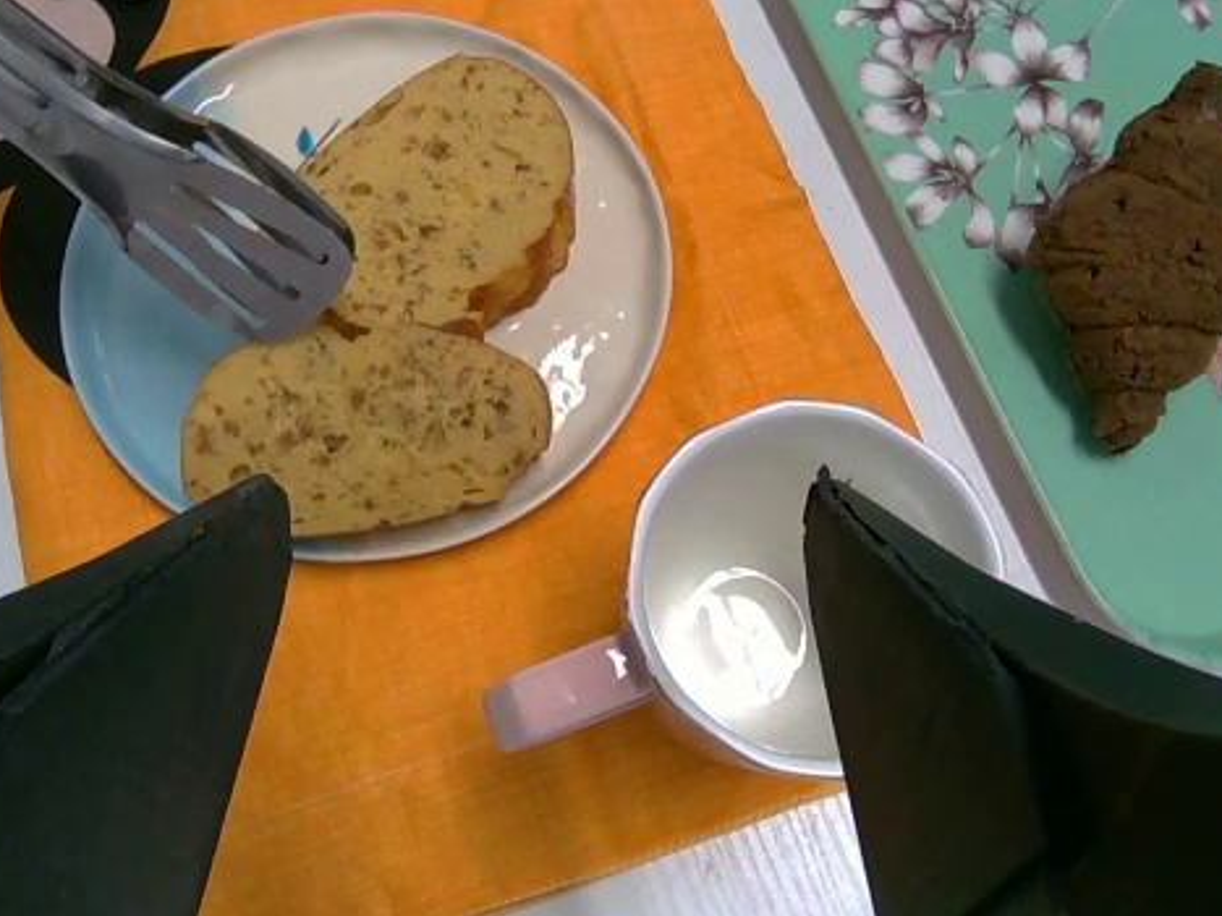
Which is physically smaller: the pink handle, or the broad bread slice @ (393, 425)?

pink handle

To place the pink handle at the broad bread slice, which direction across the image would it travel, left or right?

left

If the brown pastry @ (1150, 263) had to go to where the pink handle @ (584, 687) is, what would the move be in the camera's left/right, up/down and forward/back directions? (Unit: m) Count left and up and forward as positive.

0.179, -0.106, -0.098

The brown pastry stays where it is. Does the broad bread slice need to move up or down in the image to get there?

up

